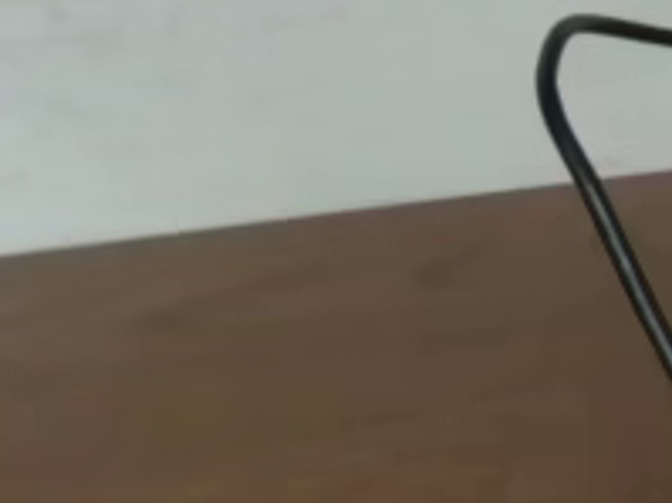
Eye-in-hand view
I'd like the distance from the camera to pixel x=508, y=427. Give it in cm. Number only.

41.4

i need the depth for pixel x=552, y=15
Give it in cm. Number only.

58.0

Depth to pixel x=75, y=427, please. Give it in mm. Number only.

474

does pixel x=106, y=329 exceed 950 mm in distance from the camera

No.

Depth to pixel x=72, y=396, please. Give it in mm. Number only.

499

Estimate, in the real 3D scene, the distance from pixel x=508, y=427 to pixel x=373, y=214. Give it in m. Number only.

0.228

